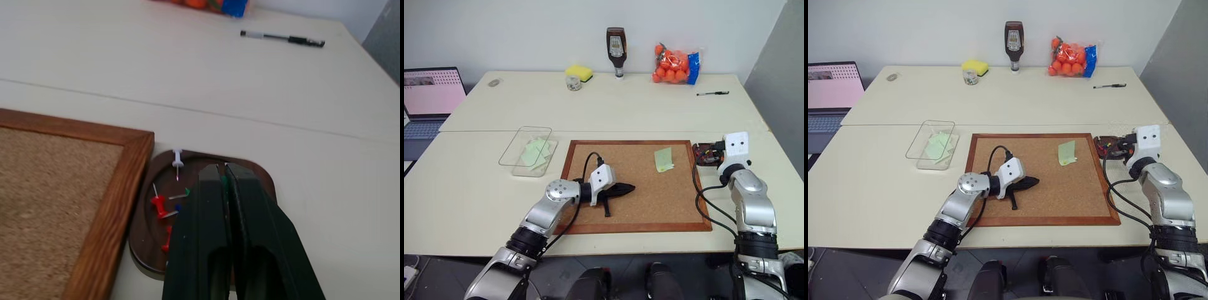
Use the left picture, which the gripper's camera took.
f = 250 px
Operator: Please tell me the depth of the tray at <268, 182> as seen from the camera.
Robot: 18.2 cm
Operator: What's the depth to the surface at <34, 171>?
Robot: 16.0 cm
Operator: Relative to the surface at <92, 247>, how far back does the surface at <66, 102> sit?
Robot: 10.1 cm
